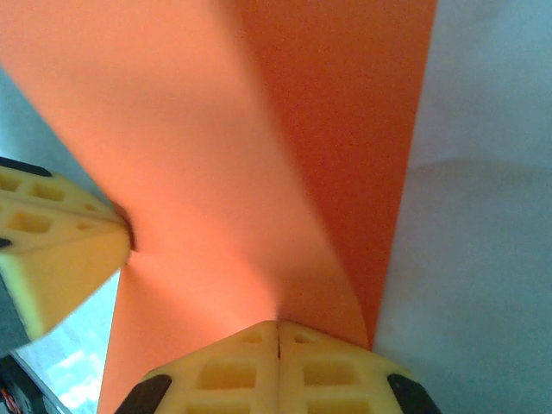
please estimate depth for the surface at (45, 385)
Measure in millimetres. Answer in a sentence.
Its depth is about 289 mm.
Tell me the distance from the camera to the surface at (10, 228). Measure in millimetres. Answer in a sentence.
The surface at (10, 228) sits about 95 mm away.
distance from camera to the surface at (308, 347) (millimetres)? Answer in a sentence.
It's about 75 mm away.
